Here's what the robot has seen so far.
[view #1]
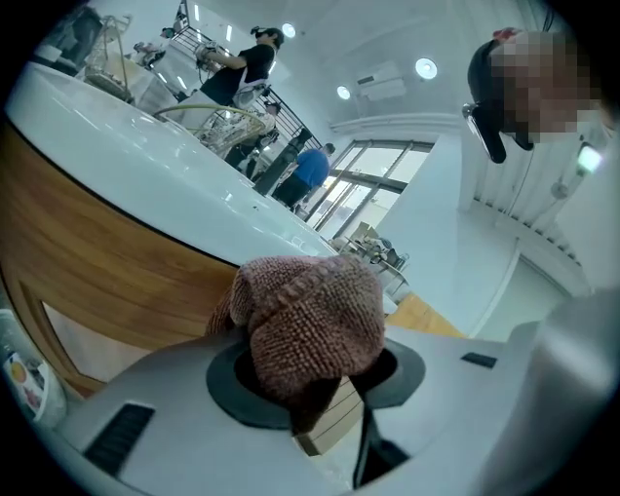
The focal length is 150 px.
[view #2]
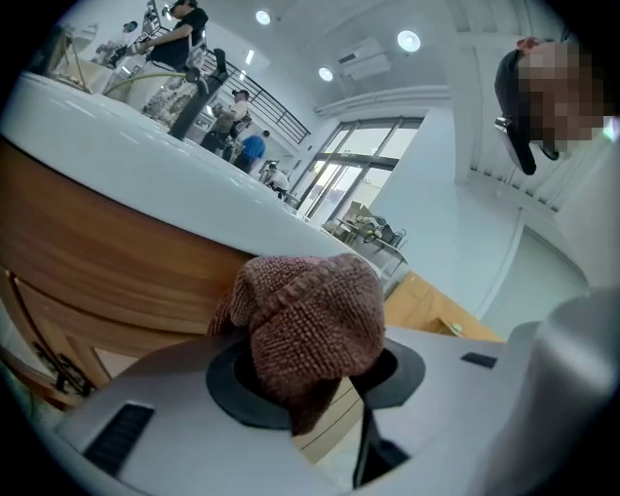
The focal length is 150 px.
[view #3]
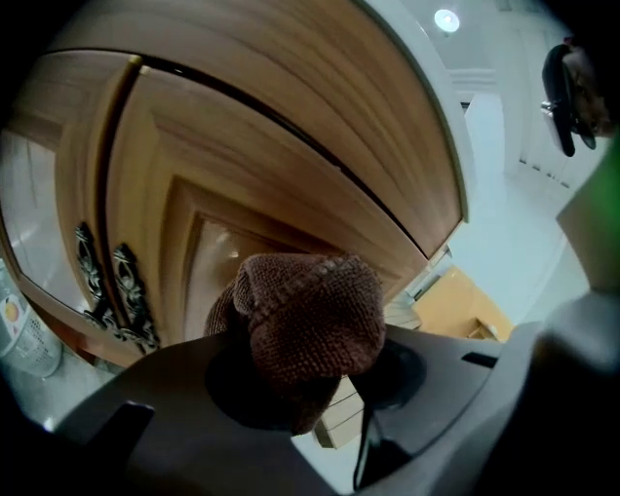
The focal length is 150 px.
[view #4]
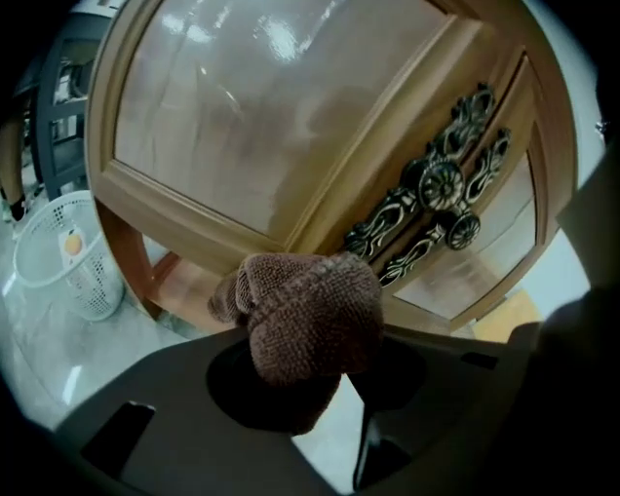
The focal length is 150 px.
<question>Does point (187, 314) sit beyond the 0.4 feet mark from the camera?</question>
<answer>Yes.</answer>
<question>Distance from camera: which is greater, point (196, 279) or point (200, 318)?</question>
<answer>Point (196, 279).</answer>
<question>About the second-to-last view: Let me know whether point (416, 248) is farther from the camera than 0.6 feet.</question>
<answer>No.</answer>
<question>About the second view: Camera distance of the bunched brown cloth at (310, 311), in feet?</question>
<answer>0.2 feet.</answer>
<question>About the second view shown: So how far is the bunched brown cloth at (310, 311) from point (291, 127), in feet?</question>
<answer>20.7 feet.</answer>
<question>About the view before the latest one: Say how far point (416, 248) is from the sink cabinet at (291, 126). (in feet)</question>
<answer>0.5 feet.</answer>
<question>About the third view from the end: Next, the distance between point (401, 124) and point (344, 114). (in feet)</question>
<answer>7.5 feet.</answer>
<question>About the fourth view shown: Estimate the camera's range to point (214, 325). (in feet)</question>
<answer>0.9 feet.</answer>
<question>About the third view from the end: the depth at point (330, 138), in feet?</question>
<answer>15.6 feet.</answer>
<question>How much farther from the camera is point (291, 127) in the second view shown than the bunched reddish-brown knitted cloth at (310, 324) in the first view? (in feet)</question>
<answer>14.5 feet.</answer>
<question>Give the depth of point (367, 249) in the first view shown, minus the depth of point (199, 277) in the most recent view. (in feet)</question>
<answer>5.7 feet.</answer>
